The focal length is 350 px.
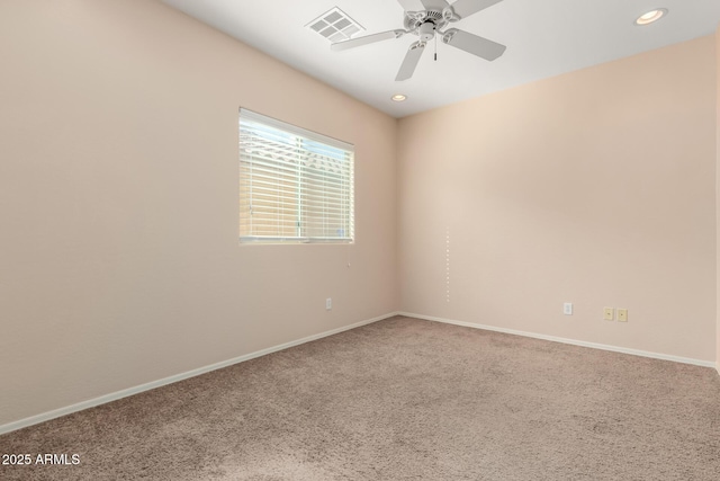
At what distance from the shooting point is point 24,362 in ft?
6.04

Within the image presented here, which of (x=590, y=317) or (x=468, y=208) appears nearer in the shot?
(x=590, y=317)

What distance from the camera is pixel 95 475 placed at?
144 cm

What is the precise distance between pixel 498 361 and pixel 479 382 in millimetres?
538

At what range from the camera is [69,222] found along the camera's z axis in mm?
1997

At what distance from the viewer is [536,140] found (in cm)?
354

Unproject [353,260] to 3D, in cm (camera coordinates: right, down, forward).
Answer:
(-7, 23, 399)

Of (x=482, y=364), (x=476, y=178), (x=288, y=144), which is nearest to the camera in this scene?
(x=482, y=364)

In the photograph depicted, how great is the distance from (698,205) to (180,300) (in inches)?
160

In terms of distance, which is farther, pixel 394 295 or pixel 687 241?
pixel 394 295

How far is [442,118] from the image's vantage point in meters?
4.21

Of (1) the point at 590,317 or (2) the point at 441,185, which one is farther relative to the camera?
(2) the point at 441,185

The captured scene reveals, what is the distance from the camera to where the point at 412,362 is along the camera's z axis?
2838 mm

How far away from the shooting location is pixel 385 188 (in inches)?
176

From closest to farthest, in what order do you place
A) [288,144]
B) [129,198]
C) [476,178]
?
[129,198]
[288,144]
[476,178]

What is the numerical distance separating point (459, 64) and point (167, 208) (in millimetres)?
2766

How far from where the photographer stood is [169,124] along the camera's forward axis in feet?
8.02

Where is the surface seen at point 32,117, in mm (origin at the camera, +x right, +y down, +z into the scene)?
(-1786, -668, 1880)

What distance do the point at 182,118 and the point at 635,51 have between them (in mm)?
3744

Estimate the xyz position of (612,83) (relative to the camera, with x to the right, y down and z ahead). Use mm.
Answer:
(2283, -1414, 3121)

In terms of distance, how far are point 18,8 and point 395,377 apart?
10.3 ft

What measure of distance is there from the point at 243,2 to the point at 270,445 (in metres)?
2.74

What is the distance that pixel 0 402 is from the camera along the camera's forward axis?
1.77 meters
